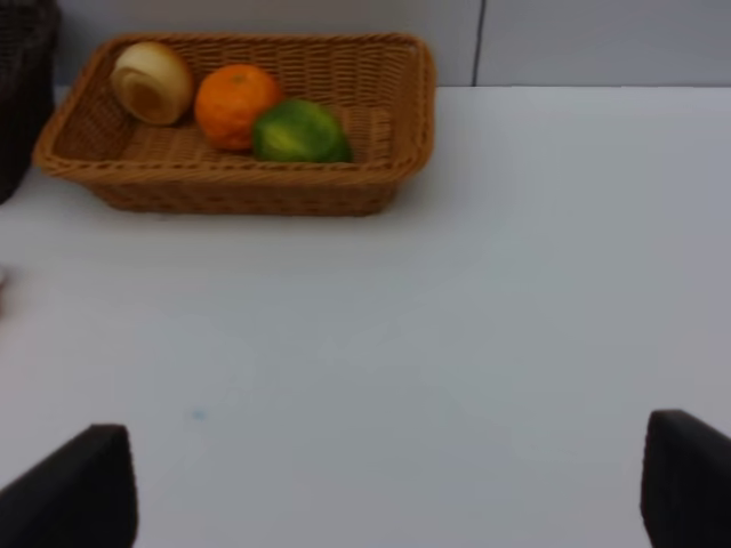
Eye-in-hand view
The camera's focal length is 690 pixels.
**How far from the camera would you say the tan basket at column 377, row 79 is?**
0.619 m

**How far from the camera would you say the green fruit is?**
0.510 m

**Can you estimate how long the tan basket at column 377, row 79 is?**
0.293 m

